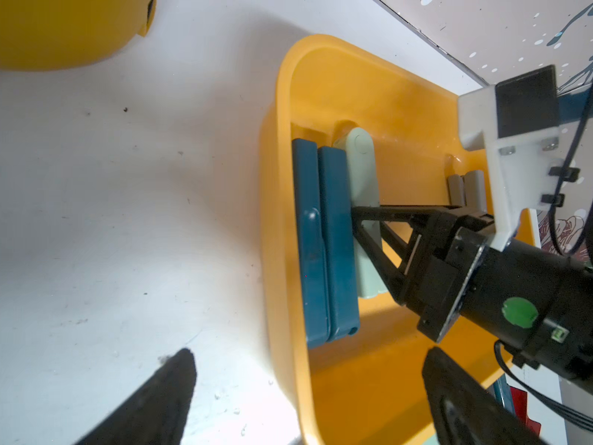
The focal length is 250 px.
Operator: Find the depth of the surface at (187, 259). Answer in a sentence.
Robot: The estimated depth of the surface at (187, 259) from the camera is 0.168 meters.
Operator: At what distance from the camera does the surface at (314, 220) appear? Answer in a sentence.
Robot: Seen from the camera, the surface at (314, 220) lies at a depth of 0.180 meters.
Operator: In the actual world, the surface at (524, 294) is how far from the surface at (467, 385)? Answer in a sentence.
Robot: Going straight from the surface at (524, 294) to the surface at (467, 385) covers 0.093 meters.
Operator: The surface at (536, 155) is how far from the camera? Answer in a sentence.
Robot: The scene depth at the surface at (536, 155) is 0.133 meters.
Operator: Does the surface at (467, 385) lie farther from the camera than the surface at (524, 294)?
Robot: no
Operator: Say the depth of the surface at (165, 318). Answer in a sentence.
Robot: In this image, the depth of the surface at (165, 318) is roughly 0.159 meters.
Operator: Give me the depth of the surface at (63, 218). Answer in a sentence.
Robot: From where the picture was taken, the surface at (63, 218) is about 0.140 meters away.
